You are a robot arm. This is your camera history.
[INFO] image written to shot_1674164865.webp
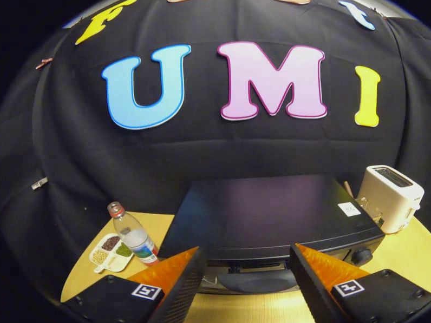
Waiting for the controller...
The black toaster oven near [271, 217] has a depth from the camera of 24.9 cm.
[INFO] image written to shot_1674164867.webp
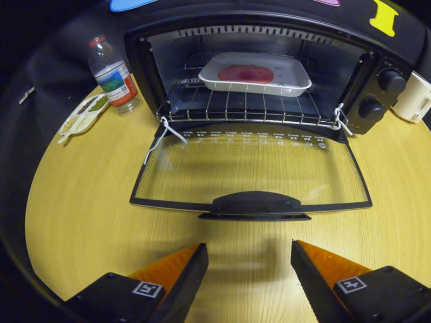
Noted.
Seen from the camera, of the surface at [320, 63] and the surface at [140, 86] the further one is the surface at [320, 63].
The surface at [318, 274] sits 7.1 cm from the camera.
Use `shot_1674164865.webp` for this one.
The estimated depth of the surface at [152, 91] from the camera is 51.1 cm.
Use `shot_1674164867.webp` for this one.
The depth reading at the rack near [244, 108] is 23.3 cm.
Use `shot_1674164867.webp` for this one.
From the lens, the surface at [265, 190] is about 19.9 cm away.
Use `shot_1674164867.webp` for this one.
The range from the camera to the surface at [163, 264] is 10.4 cm.
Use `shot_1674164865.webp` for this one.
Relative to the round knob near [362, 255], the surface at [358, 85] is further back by 30.5 cm.
